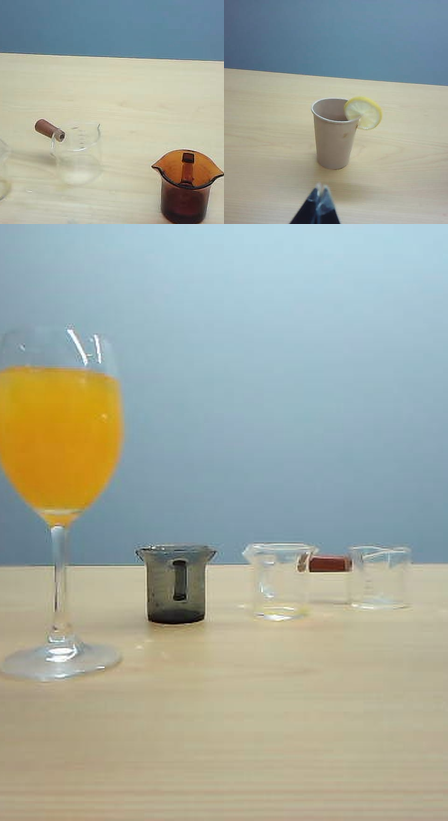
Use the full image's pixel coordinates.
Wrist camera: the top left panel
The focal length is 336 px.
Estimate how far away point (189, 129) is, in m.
0.510
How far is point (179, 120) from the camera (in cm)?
53.0
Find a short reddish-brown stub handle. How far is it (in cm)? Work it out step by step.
Pixel: (50, 130)
Edge pixels: (35, 123), (65, 138)
Span in pixels = sqrt((65 - 35)^2 + (138 - 123)^2) = 34 px
Actual span: about 4.7 cm
Distance = focal length * actual span / span in pixels = 336 * 4.7 / 34 = 46.4 cm
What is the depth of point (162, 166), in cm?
36.1
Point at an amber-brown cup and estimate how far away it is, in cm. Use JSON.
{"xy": [187, 186], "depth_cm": 33.1}
